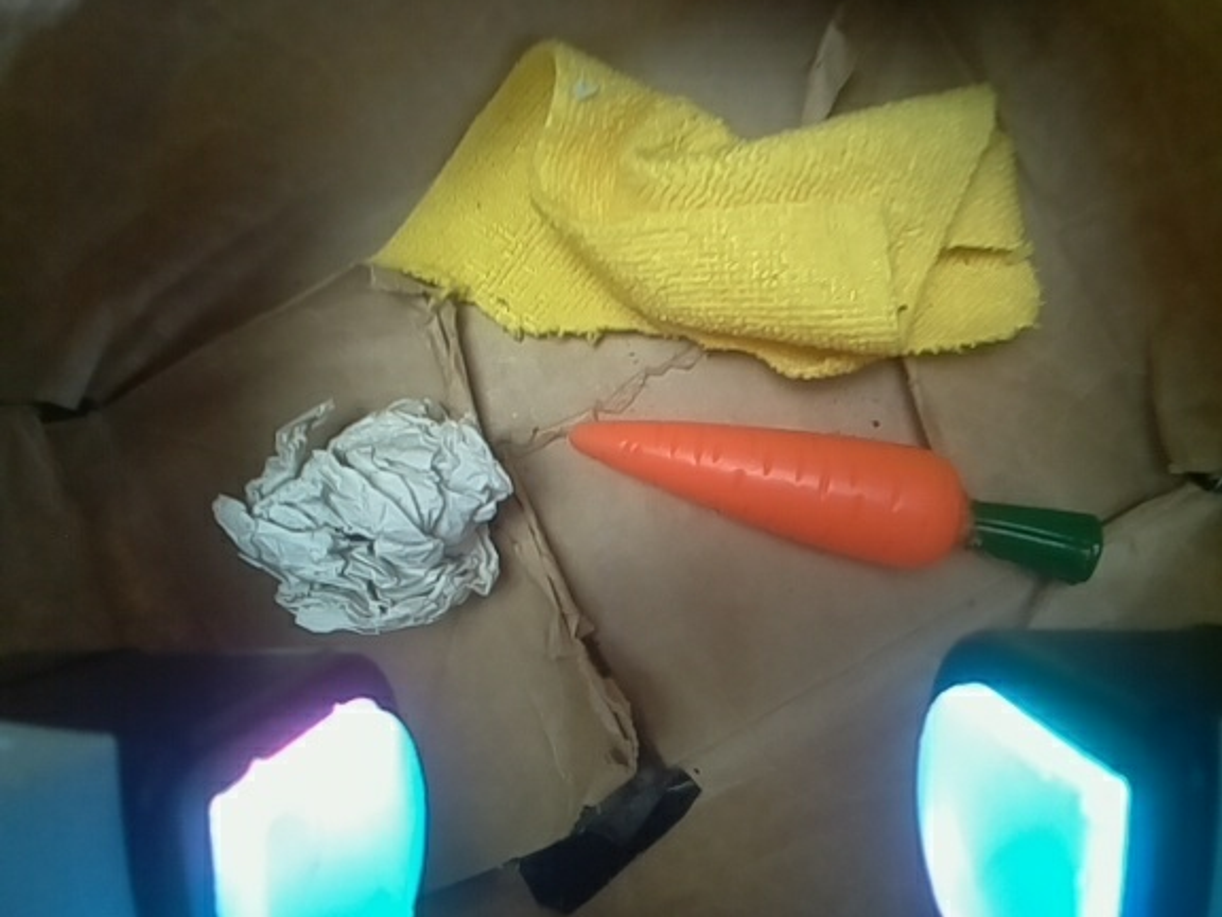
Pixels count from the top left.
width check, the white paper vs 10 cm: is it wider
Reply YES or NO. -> NO.
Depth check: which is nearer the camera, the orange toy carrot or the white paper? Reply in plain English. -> That would be the white paper.
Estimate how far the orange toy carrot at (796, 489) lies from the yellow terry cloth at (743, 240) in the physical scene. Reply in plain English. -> I get 6.0 cm.
